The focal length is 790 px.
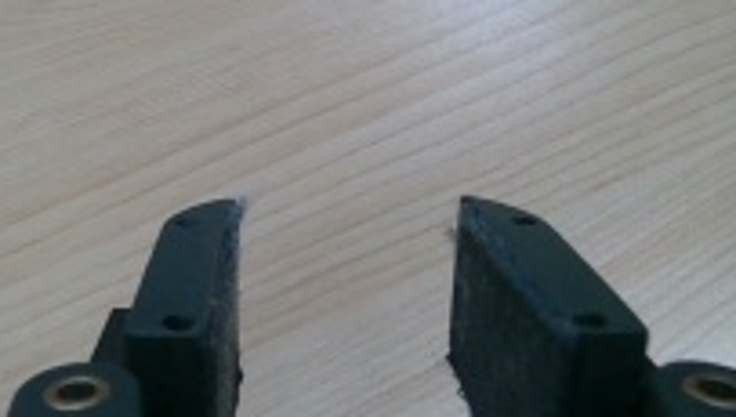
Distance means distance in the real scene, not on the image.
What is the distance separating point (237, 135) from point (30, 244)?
71mm

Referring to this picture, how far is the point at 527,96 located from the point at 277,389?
0.386 ft

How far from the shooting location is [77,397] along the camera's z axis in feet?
0.226

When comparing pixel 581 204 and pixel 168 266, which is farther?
pixel 581 204

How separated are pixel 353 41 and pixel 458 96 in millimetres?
43

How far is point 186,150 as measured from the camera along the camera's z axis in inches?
9.48

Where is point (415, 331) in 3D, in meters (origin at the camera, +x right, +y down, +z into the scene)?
(0.011, 0.030, 0.197)

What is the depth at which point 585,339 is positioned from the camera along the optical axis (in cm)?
7.7

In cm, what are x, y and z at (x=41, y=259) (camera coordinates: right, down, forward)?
(-9.5, 1.5, 21.8)

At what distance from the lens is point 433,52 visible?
0.260 m

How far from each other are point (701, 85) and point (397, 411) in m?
0.134

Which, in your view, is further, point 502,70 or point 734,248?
point 502,70

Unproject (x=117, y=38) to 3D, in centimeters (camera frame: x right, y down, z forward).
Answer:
(-9.1, -6.2, 27.8)

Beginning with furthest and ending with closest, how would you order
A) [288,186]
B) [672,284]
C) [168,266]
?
1. [288,186]
2. [672,284]
3. [168,266]

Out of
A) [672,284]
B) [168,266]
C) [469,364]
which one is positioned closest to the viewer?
[168,266]

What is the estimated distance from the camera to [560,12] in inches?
10.48

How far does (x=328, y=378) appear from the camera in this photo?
0.190 meters

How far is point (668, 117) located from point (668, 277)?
5.4cm

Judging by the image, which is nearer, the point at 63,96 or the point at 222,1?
the point at 63,96

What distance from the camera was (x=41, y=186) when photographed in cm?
23.6

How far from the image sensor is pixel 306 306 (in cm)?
20.3

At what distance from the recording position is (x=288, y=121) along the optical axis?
0.245 metres

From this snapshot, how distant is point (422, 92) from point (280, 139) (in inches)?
1.82
